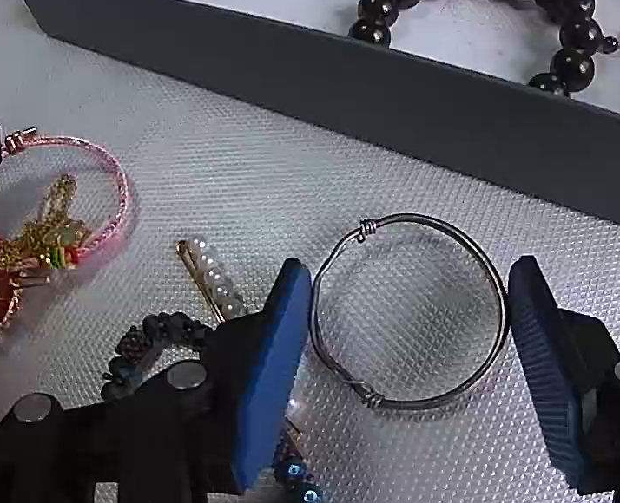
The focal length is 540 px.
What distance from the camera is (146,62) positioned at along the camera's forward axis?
0.187 metres

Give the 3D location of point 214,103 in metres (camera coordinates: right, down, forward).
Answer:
(-0.034, -0.049, 0.177)

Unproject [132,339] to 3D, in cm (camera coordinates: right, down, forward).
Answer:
(-4.7, 2.4, 13.4)

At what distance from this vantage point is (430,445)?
11.5 cm

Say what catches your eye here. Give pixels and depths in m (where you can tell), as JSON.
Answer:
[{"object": "pearl hair clip", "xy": [211, 278], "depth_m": 0.142}, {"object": "silver bangle", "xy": [412, 313]}, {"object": "dark grey tray", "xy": [498, 130], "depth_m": 0.122}, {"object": "pink cord bracelet", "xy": [117, 182]}]

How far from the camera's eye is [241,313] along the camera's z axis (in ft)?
0.446

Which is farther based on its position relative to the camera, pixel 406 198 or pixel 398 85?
pixel 406 198

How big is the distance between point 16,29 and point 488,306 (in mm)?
256

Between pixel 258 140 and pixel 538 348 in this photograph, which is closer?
pixel 538 348

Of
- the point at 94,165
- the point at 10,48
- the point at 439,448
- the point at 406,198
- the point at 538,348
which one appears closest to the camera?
the point at 538,348

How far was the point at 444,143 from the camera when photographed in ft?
0.453

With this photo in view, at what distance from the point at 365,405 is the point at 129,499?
7.0 cm

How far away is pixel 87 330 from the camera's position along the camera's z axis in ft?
0.471

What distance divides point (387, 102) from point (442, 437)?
85 mm

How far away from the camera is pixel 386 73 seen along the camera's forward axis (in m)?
0.125

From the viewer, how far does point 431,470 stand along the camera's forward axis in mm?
113

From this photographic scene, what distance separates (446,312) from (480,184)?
0.040m

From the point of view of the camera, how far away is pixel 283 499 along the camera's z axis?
115mm
